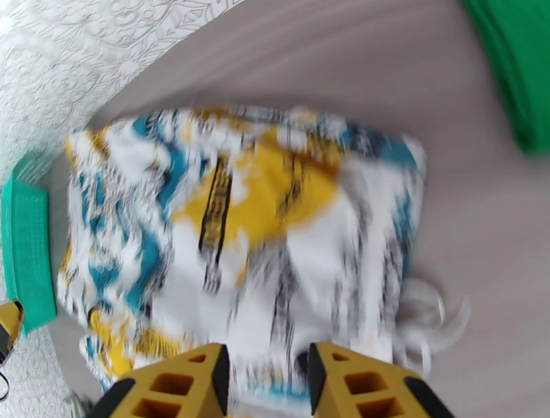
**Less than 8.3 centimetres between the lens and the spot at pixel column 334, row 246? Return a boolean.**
false

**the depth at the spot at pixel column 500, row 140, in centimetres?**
13.3

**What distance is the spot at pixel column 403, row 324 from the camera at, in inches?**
6.4

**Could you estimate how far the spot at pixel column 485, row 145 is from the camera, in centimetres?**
13.8

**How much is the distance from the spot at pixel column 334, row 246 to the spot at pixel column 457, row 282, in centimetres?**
8.4

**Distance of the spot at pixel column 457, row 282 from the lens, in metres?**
0.146

